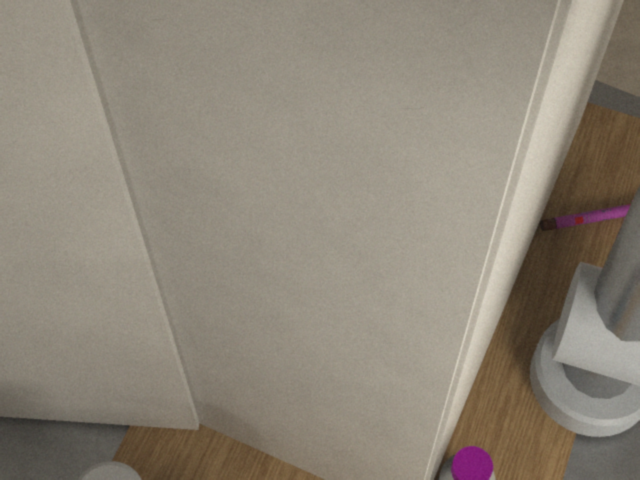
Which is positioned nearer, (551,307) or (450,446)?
(450,446)

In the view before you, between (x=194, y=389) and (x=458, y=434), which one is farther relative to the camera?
(x=458, y=434)

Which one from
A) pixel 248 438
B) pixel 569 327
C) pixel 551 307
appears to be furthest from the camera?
pixel 551 307

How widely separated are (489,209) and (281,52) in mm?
109

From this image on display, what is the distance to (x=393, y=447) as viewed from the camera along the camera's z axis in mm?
728

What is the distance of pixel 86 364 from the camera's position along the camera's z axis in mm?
777

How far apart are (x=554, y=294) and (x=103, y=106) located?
56.7cm

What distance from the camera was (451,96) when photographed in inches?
15.04

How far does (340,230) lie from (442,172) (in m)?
0.09

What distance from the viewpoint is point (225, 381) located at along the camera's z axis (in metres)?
0.77

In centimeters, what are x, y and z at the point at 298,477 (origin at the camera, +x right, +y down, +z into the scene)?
(-1.8, 20.0, 87.0)

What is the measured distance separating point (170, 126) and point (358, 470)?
407 millimetres

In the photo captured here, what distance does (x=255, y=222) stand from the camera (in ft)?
1.75

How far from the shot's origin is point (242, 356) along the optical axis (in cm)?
70.9

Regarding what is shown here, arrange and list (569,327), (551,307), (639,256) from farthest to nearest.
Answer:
(551,307) → (569,327) → (639,256)

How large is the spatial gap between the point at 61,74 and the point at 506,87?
8.47 inches

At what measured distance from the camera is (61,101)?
49.1 centimetres

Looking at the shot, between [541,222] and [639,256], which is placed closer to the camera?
[639,256]

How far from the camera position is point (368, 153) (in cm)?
43.7

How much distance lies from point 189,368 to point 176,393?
0.04 metres

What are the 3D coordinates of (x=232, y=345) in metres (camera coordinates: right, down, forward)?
(-0.059, 0.072, 0.700)

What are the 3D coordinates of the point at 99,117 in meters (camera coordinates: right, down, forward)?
(-0.107, -0.059, 0.500)

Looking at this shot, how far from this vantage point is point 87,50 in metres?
0.47
